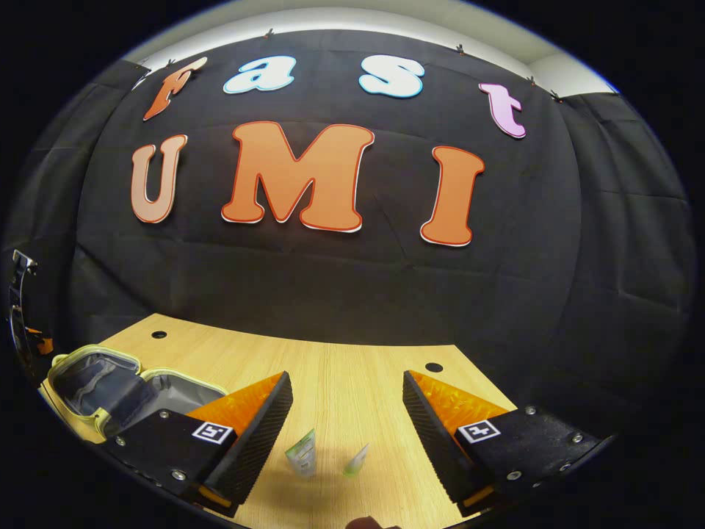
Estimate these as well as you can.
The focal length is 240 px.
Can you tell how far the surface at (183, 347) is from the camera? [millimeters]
Its depth is about 501 millimeters.
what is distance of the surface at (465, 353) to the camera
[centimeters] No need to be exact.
72 centimeters or so.
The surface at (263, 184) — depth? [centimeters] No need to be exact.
Maybe 57 centimeters.
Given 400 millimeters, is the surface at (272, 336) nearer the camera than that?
no
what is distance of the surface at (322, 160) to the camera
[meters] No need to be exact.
About 0.55 meters.
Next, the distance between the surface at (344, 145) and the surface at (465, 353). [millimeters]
Just about 850 millimeters.
